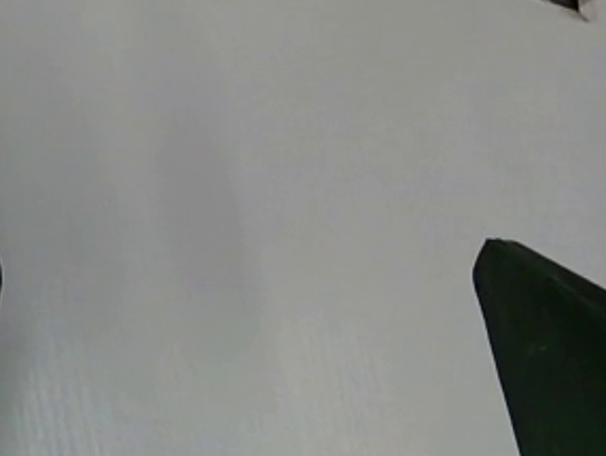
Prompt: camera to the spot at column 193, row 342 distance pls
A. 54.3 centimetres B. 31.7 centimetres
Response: B

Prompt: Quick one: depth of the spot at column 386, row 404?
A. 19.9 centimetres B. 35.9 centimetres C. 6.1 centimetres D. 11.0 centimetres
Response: B

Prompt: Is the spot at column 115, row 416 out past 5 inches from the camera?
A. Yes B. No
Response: A

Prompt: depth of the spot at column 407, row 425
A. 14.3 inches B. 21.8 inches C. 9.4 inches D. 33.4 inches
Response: A

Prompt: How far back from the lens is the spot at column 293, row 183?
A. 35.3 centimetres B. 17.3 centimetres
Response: A

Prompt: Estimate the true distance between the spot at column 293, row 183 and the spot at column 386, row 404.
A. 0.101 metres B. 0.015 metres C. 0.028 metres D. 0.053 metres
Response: A

